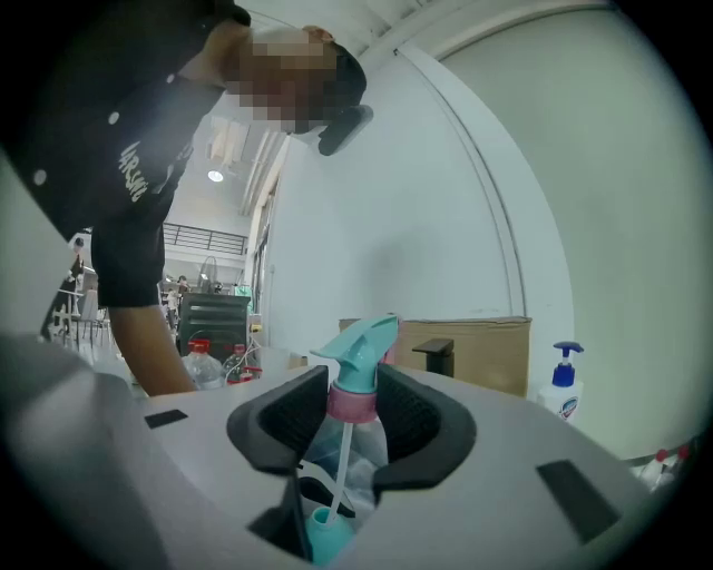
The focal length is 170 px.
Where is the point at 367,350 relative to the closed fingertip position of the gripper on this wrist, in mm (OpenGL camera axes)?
(16, 8, 0)

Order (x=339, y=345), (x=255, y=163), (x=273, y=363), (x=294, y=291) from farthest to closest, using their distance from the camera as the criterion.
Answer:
(x=255, y=163) > (x=294, y=291) > (x=273, y=363) > (x=339, y=345)

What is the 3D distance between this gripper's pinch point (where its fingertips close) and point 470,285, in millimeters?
377

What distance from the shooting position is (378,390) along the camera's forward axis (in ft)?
0.33

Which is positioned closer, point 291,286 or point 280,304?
point 291,286

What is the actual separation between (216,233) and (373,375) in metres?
6.75

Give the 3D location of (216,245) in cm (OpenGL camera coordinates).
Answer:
(-457.0, 121.4, -468.6)

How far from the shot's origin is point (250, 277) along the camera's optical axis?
4771mm

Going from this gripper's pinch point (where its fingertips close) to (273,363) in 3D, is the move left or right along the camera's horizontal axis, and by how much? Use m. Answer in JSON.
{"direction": "left", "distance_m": 0.533}

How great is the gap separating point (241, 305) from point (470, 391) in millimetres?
1416

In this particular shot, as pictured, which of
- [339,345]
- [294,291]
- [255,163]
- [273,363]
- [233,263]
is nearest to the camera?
[339,345]

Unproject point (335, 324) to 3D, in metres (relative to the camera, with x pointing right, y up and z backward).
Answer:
(-0.079, -0.195, -0.751)

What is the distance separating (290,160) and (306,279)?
6.921 feet

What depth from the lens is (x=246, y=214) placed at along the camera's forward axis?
211.10 inches

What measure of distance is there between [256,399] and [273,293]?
1.84m

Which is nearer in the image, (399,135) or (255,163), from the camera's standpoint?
(399,135)

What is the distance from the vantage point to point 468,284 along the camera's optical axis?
1.166 feet

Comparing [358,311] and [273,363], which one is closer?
[358,311]

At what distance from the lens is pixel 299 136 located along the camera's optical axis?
1.31 meters

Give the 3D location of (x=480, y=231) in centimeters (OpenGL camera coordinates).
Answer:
(30.5, 12.2, -33.9)

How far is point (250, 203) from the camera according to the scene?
5.10 m

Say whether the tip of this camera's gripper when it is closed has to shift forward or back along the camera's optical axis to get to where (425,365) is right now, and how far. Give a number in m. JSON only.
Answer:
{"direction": "forward", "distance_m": 0.274}

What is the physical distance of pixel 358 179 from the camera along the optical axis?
74.2 centimetres

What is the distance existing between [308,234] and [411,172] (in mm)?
803

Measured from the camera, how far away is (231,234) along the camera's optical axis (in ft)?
16.37

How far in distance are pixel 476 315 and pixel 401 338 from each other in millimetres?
208

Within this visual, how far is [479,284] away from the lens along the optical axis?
0.34 meters
